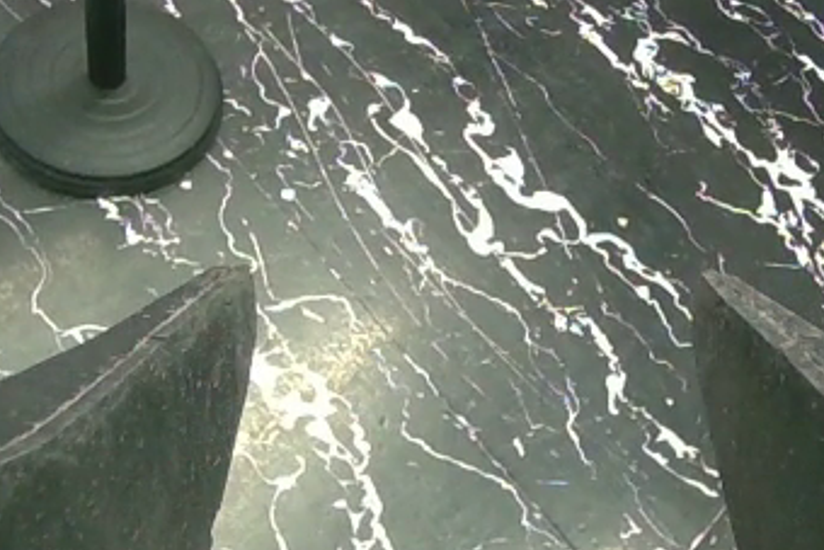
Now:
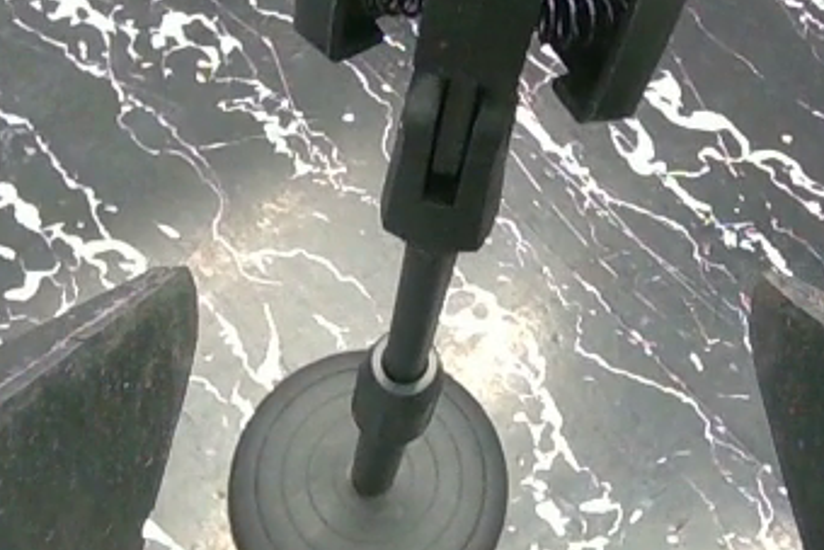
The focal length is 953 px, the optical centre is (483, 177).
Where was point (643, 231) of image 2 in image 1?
[476, 313]
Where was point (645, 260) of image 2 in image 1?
[477, 342]
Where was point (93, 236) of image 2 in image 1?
out of view
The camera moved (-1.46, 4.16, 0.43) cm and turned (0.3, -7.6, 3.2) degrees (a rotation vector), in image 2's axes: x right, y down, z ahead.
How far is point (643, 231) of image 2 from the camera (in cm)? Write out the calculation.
Match in image 1: (476, 313)
Lens distortion: small
Without the rotation = (476, 313) rotated by (-0.3, 7.6, -3.2) degrees = (611, 316)
Disparity in y = 316 - 231 = 85 px
Pixels from centre = 316 - 177 = 139 px
Depth = (focal length × move down - pixels from centre × move ahead) / disparity = (953 × 4.16 - 139 × 0.43) / 85 = (3964.48 - 59.77) / 85 = 3904.71 / 85 = 45.9 cm
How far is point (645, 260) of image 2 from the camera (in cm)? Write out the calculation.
Match in image 1: (477, 342)
Lens distortion: small
Without the rotation = (477, 342) rotated by (-0.3, 7.6, -3.2) degrees = (614, 345)
Disparity in y = 345 - 260 = 85 px
Pixels from centre = 345 - 177 = 168 px
Depth = (focal length × move down - pixels from centre × move ahead) / disparity = (953 × 4.16 - 168 × 0.43) / 85 = (3964.48 - 72.24) / 85 = 3892.24 / 85 = 45.8 cm
